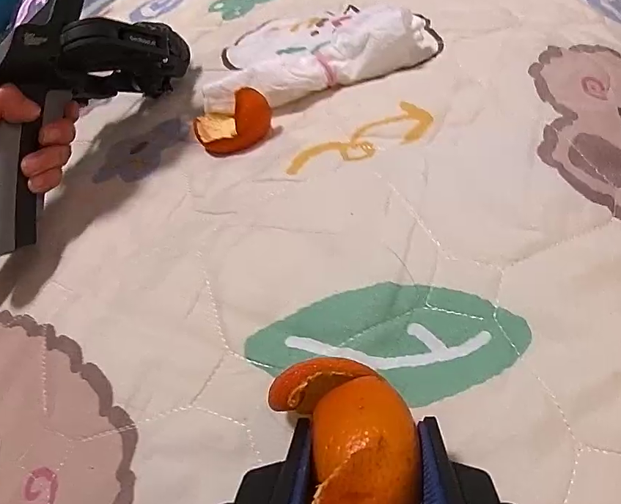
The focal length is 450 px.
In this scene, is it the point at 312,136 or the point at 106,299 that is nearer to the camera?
the point at 106,299

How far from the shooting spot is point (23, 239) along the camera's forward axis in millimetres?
236

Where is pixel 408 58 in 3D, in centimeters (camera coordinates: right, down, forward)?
(6.2, -13.4, 28.4)

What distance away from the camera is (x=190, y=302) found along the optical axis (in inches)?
7.91

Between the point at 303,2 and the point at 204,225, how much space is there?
0.31 metres

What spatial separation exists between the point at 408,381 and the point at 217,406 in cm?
7.3

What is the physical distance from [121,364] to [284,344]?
7.8 centimetres

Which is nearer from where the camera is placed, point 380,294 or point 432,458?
point 432,458

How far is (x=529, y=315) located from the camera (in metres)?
0.15

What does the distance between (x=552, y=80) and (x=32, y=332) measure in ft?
1.12

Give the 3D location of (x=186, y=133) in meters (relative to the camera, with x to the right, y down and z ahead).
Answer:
(-0.090, -0.087, 0.311)

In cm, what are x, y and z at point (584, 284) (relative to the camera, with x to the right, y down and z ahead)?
(10.7, 1.0, 15.4)

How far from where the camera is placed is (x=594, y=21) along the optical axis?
29.5 cm

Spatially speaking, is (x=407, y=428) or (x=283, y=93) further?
(x=283, y=93)

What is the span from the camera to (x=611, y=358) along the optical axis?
0.13m

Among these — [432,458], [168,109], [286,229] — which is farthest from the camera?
[168,109]

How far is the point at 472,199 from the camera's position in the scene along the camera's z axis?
0.20 metres

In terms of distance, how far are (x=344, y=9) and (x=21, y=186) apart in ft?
1.03

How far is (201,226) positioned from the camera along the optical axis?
0.772 ft

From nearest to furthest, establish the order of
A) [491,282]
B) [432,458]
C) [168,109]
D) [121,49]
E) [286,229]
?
[432,458]
[491,282]
[286,229]
[121,49]
[168,109]

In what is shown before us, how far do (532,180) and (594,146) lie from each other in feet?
0.16

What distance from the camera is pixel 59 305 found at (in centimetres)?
22.4

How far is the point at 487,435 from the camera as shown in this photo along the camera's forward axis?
0.420 feet
